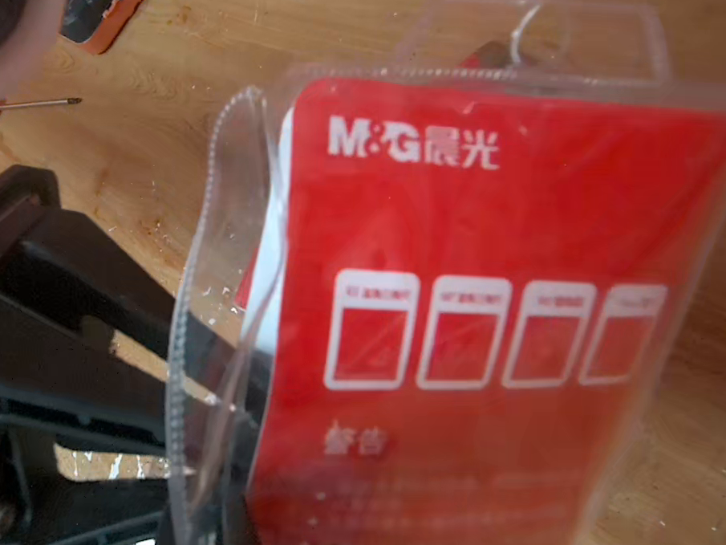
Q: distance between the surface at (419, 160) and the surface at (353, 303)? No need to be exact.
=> 2 centimetres
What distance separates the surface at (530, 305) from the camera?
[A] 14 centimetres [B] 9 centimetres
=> B
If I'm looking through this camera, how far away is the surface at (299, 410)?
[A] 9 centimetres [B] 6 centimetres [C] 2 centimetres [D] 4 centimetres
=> A
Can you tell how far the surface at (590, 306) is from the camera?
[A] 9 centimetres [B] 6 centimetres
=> A
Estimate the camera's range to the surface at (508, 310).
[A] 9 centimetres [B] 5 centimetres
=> A
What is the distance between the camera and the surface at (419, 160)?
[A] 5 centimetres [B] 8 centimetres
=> B
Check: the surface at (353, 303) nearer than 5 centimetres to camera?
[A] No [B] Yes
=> A
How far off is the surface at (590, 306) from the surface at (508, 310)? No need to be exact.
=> 1 centimetre
